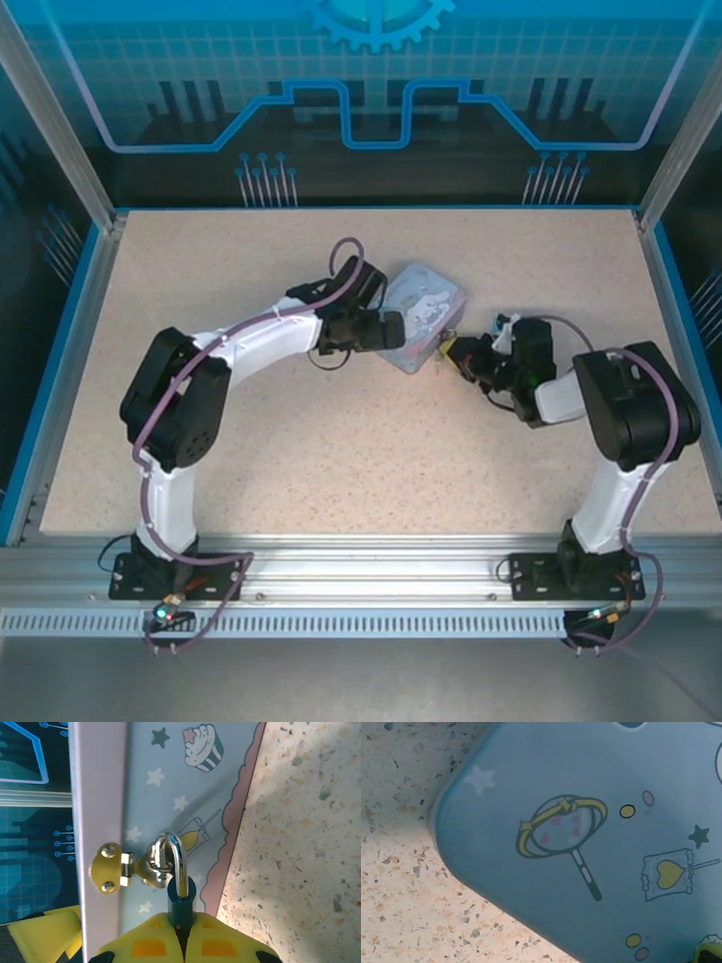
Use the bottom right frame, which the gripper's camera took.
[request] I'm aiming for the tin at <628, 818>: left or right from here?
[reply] right
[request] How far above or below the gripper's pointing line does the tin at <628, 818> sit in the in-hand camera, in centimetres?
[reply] up by 3.4
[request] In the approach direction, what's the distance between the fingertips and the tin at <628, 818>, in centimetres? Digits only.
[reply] 1.4
